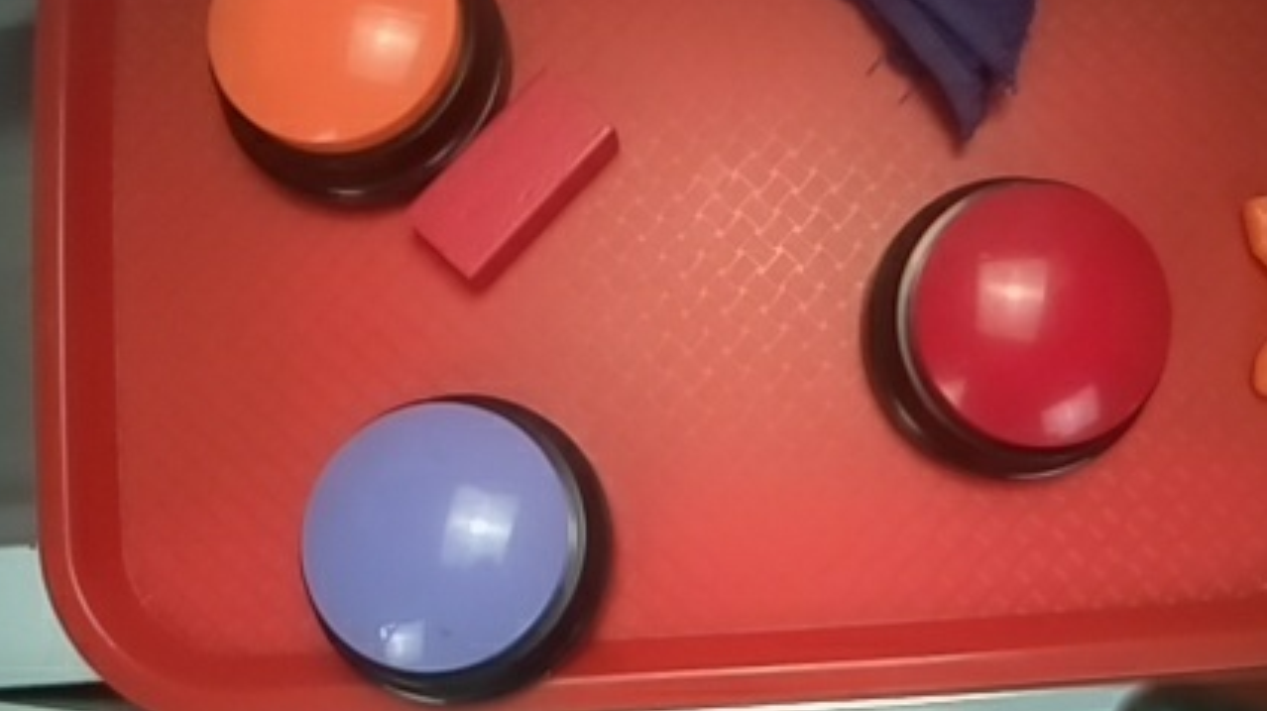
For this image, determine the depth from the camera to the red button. ~10.3 inches.
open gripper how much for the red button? ~3.0 inches.
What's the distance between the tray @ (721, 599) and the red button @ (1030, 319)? ~4.7 inches.
